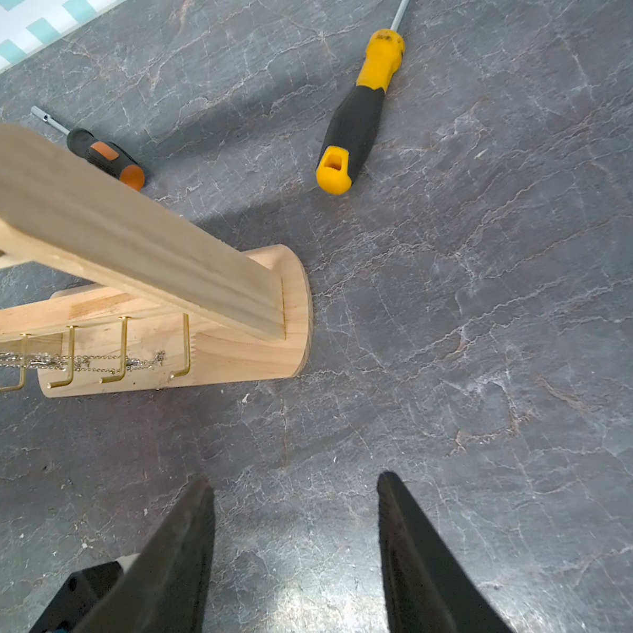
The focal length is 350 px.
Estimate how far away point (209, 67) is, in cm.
33.0
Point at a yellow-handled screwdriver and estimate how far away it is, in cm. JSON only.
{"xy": [352, 130], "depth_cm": 23.9}
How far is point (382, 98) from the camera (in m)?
0.249
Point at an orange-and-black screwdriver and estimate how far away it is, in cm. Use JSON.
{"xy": [98, 152], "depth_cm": 31.1}
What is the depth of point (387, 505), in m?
0.091
